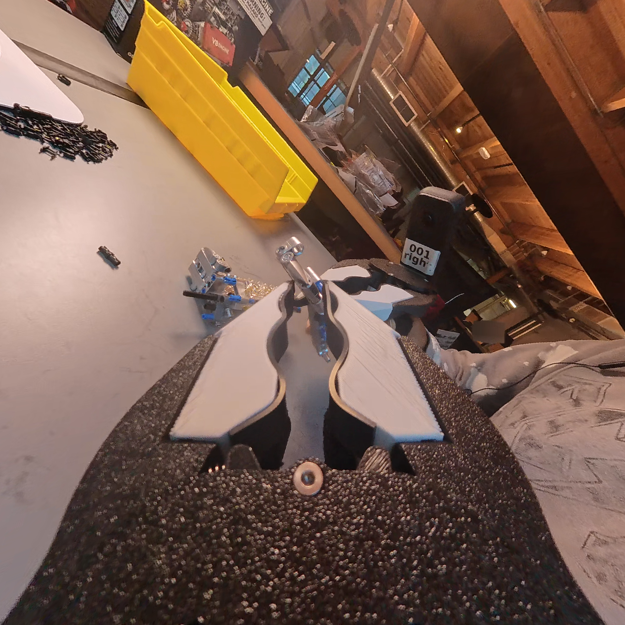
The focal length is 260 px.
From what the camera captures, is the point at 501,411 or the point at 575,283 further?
the point at 575,283

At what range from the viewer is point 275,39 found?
8.528 ft

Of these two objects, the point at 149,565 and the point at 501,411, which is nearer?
the point at 149,565

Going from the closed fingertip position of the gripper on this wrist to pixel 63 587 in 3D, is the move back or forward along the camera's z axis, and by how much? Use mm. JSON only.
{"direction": "back", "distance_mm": 111}

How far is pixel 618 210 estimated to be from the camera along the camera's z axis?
10.099 feet

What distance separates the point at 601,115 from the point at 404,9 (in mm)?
3762

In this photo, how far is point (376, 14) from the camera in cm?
435.1

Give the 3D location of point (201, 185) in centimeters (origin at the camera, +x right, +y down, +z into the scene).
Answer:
(-16.0, -18.3, 37.8)

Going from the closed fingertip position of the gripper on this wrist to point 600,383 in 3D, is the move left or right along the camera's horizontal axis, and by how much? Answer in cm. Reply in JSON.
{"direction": "right", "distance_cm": 30.4}

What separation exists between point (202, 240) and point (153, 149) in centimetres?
15.6

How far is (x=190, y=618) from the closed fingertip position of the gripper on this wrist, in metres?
0.13

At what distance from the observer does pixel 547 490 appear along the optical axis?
0.750 feet

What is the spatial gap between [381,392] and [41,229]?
0.23 m

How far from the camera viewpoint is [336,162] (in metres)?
0.82

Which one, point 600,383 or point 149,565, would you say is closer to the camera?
point 149,565

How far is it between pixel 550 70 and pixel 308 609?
4462 mm

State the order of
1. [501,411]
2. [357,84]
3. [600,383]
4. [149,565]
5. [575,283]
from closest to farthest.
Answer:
1. [149,565]
2. [600,383]
3. [501,411]
4. [357,84]
5. [575,283]

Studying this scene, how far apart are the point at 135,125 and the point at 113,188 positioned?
172 mm

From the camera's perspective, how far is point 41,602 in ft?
0.13

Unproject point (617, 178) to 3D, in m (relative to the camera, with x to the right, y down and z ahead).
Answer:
(3.439, -1.509, 2.961)

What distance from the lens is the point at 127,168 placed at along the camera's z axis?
0.27 meters

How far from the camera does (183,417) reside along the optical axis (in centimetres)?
6.8

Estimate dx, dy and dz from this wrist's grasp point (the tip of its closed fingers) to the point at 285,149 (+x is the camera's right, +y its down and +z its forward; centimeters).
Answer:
(-5.7, -33.3, 40.7)

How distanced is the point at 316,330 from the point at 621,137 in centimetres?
466.0

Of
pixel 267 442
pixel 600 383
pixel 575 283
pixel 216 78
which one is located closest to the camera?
pixel 267 442

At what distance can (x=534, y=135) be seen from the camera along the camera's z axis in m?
3.21

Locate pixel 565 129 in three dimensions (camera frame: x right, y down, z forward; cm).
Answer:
(284.9, -206.2, 294.8)
